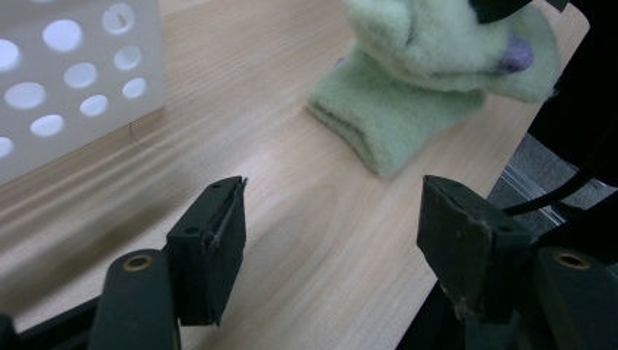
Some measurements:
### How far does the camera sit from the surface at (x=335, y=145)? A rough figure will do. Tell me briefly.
Maybe 6 inches.

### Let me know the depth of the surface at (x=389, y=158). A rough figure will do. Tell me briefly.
Depth: 6 inches.

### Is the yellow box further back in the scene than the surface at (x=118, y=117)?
I can't spot any yellow box.

